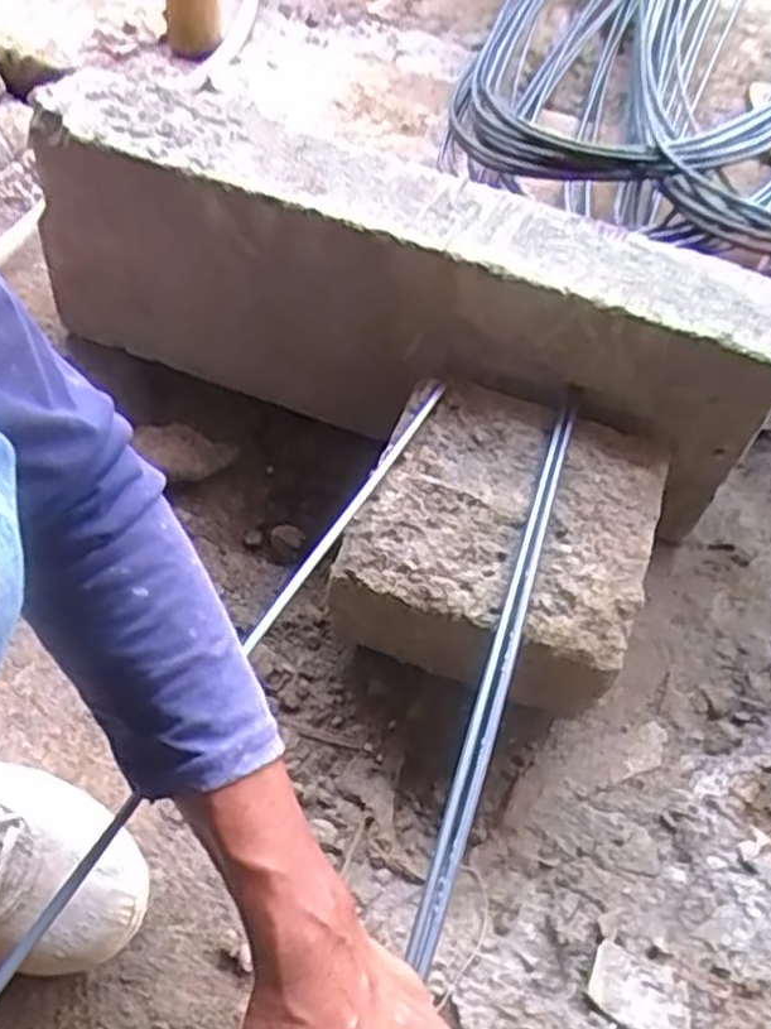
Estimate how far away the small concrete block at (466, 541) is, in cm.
63.4
